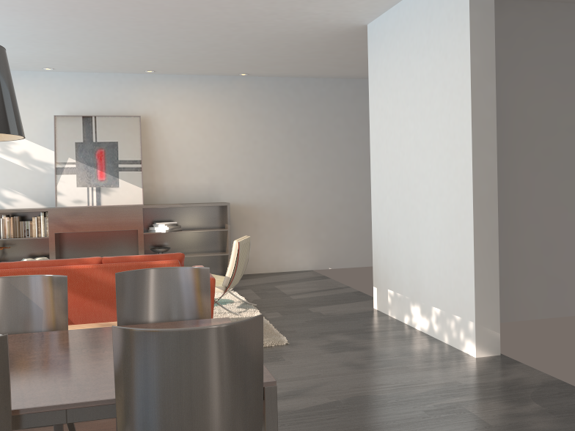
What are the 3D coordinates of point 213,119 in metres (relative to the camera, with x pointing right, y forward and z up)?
(-1.16, 10.23, 1.50)

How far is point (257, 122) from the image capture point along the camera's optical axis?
10.4m

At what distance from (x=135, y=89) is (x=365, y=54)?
3.58 m

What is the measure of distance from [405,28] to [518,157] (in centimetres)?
166

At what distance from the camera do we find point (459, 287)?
5.27 meters

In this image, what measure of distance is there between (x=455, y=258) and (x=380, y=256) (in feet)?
5.62

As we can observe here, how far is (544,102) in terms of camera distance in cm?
629

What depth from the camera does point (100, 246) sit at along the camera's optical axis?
30.4 ft

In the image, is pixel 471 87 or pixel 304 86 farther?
pixel 304 86

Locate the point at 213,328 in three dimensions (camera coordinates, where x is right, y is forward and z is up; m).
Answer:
(-0.22, 1.98, -0.34)

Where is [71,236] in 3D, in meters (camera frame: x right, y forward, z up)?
(-2.98, 9.18, -0.29)

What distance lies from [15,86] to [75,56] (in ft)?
4.94

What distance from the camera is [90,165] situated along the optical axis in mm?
9590

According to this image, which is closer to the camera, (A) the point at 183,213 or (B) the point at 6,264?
(B) the point at 6,264

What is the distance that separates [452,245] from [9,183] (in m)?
6.89

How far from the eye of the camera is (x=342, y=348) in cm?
551

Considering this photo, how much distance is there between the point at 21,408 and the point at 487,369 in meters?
3.55

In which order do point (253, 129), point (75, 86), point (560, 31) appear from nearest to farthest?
point (560, 31)
point (75, 86)
point (253, 129)

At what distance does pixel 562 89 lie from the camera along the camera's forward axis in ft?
20.8

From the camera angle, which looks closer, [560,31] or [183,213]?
[560,31]

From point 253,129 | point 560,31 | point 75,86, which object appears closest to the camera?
point 560,31

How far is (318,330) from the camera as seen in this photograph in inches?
246

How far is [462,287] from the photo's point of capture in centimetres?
522
